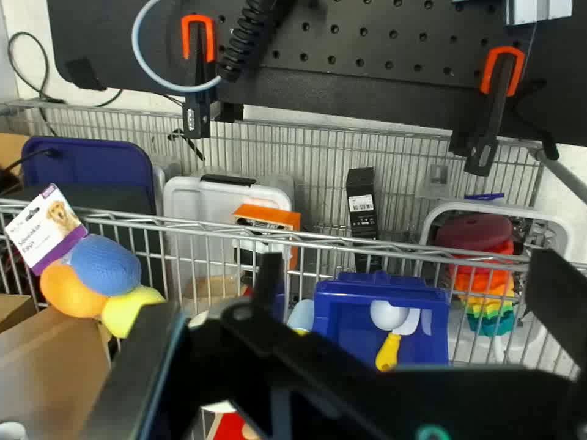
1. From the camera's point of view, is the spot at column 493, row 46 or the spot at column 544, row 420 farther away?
The spot at column 493, row 46 lies farther out.
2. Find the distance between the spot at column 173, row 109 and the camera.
123.8 cm.
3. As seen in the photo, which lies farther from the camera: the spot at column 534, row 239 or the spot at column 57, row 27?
The spot at column 534, row 239 is further.
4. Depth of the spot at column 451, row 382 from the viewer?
Looks like 9.0 cm.
